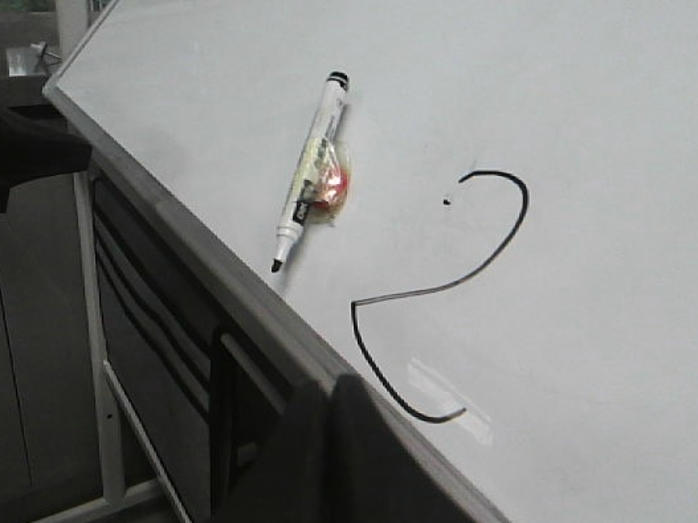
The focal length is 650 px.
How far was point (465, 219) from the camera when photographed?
1.078ft

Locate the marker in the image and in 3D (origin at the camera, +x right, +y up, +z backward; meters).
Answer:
[306, 172], at (-0.025, 0.052, -0.381)

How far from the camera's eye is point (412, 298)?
32.6 centimetres

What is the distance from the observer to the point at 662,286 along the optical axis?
0.258 meters

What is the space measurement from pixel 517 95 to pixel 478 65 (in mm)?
39

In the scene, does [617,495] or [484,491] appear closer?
[617,495]

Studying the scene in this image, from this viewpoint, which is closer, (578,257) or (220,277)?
(578,257)

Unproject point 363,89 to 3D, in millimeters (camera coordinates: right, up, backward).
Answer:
(10, 114, -426)

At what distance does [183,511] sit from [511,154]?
0.617 meters

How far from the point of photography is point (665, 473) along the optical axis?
229 mm

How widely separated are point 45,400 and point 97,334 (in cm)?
17.9

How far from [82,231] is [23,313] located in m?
0.182

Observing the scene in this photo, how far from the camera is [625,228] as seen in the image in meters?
0.277

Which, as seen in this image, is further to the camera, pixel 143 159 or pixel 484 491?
pixel 143 159

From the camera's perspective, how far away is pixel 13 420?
1083 millimetres

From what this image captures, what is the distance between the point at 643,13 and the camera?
320mm

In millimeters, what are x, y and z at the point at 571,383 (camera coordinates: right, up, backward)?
(88, -48, -261)

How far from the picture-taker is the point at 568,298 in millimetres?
278
